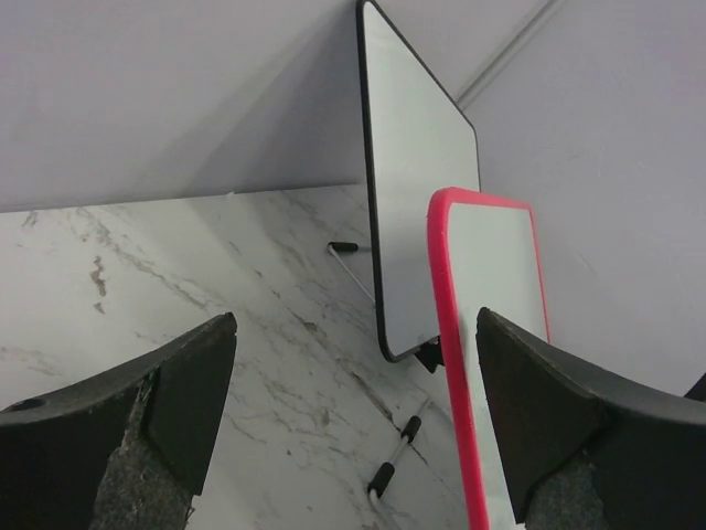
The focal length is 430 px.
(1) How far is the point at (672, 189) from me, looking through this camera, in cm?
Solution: 70.2 centimetres.
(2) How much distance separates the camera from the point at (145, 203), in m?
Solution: 0.326 metres.
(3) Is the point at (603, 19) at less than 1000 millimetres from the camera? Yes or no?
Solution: Yes.
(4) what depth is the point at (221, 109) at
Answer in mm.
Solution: 320 millimetres.
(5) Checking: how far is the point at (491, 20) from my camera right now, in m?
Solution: 0.619 metres.
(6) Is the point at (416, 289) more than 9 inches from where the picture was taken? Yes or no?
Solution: Yes.
